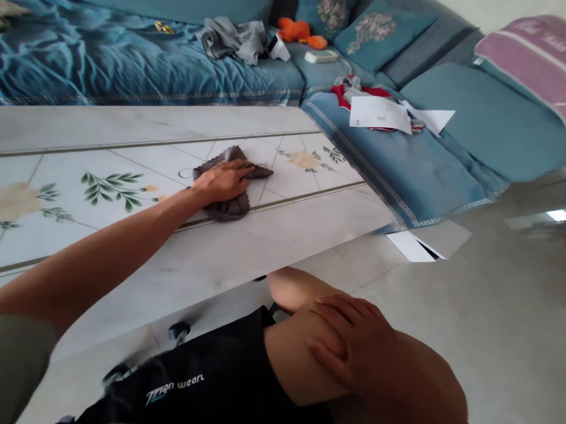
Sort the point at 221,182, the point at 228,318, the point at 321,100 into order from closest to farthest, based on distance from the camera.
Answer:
the point at 221,182 → the point at 228,318 → the point at 321,100

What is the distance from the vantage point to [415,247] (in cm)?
131.7

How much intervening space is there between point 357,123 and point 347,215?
0.650 metres

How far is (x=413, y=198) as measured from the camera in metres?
0.787

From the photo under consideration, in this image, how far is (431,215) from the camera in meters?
0.784

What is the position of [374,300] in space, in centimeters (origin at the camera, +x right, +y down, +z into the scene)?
(41.4, 53.6, 88.9)

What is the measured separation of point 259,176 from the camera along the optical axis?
426 mm

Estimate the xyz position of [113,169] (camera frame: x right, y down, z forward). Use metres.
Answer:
(-0.340, -0.112, 0.336)

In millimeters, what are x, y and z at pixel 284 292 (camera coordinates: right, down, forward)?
(1, 235, 408)

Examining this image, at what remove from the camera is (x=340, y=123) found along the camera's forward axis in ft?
2.819

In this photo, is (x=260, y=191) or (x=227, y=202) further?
(x=260, y=191)

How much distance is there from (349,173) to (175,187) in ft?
1.581

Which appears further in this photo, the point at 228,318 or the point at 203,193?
the point at 228,318

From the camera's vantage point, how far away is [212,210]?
35.1cm

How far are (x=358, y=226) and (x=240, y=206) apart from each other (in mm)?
304

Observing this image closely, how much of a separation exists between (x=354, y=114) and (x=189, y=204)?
0.912 metres

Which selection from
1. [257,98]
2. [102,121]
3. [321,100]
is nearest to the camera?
[102,121]

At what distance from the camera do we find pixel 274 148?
0.509 m

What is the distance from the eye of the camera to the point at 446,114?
94.7cm

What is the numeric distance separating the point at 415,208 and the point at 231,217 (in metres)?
0.773

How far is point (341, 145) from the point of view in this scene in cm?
89.5

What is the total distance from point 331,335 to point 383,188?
759mm

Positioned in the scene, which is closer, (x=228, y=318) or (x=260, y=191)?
(x=260, y=191)
